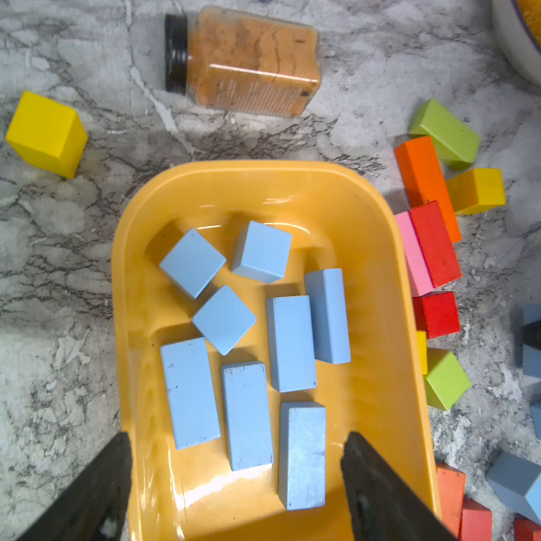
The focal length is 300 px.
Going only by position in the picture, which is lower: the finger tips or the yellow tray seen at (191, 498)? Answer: The yellow tray seen at (191, 498).
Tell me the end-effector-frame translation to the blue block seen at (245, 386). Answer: 0.8 cm to the right, then 6.0 cm down, then 8.2 cm forward.
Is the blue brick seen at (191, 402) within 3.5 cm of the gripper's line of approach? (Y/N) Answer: N.
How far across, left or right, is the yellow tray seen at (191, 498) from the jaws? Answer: 2.7 cm to the left.
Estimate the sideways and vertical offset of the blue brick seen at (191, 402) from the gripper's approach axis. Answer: 2.5 cm to the left, then 6.2 cm down.
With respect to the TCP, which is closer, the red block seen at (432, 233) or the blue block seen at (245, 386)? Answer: The blue block.
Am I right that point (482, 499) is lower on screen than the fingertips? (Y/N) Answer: Y.
